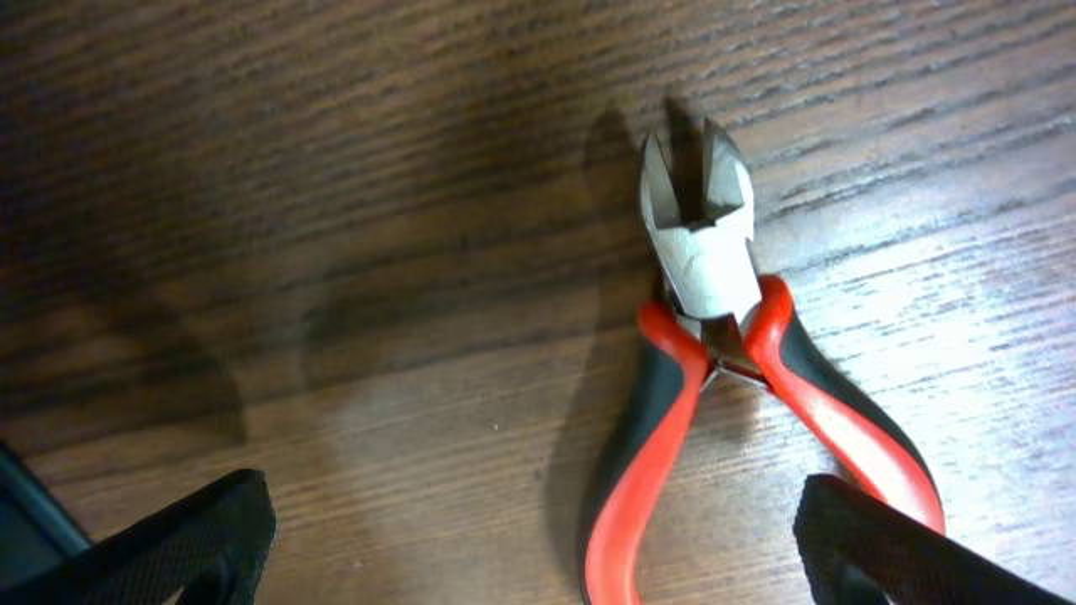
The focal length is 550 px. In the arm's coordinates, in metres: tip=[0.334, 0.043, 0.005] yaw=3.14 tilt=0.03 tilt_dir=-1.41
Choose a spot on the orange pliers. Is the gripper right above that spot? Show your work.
Orange pliers: pixel (715, 286)
Spot straight below the gripper: (533, 443)
Error right in the picture ≈ 0.028 m
Error up in the picture ≈ 0.038 m
Picture right, in the arm's axes = (cos(yaw), sin(yaw)) = (cos(3.14), sin(3.14)) = (-1.000, 0.002)
Picture up, in the arm's axes = (-sin(yaw), cos(yaw)) = (-0.002, -1.000)
Move = error right × picture right + error up × picture up = 0.028 × (-1.000, 0.002) + 0.038 × (-0.002, -1.000) = (-0.028, -0.038) m
Target = tip + move = (0.334, 0.043) + (-0.028, -0.038) = (0.306, 0.005) m
Distance to move = √((-0.028)² + (-0.038)²) = 0.047 m
Lined up (within 0.02 m)? 0.047 ≥ 0.02, so no
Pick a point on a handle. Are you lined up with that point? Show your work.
Handle: pixel (838, 412)
Spot straight below the gripper: (533, 443)
Error right in the picture ≈ 0.052 m
Error up in the picture ≈ 0.015 m
Picture right, in the arm's axes = (cos(yaw), sin(yaw)) = (cos(3.14), sin(3.14)) = (-1.000, 0.002)
Picture up, in the arm's axes = (-sin(yaw), cos(yaw)) = (-0.002, -1.000)
Move = error right × picture right + error up × picture up = 0.052 × (-1.000, 0.002) + 0.015 × (-0.002, -1.000) = (-0.052, -0.015) m
Target = tip + move = (0.334, 0.043) + (-0.052, -0.015) = (0.282, 0.028) m
Distance to move = √((-0.052)² + (-0.015)²) = 0.054 m
Lined up (within 0.02 m)? 0.054 ≥ 0.02, so no
